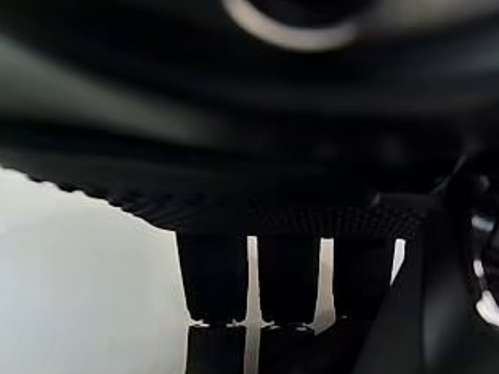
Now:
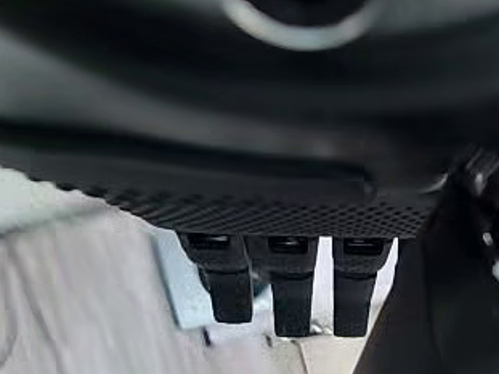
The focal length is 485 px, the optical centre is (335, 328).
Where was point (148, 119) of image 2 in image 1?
on the gripper
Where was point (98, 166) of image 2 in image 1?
on the gripper
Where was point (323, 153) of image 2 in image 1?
on the gripper
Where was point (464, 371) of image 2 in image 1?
on the gripper
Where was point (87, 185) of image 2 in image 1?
on the gripper
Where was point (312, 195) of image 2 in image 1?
on the gripper
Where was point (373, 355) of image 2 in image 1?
on the gripper
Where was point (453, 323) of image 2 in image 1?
on the gripper
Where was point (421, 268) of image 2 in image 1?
on the gripper
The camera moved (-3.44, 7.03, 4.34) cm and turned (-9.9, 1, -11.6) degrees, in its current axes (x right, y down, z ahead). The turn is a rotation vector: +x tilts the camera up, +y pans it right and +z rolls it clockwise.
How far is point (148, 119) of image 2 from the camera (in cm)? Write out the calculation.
In image 1: it moves with the camera, so can't triangulate
Depth ≈ 5.6 cm
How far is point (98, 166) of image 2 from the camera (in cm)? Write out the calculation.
In image 1: it moves with the camera, so can't triangulate
Depth ≈ 6.2 cm
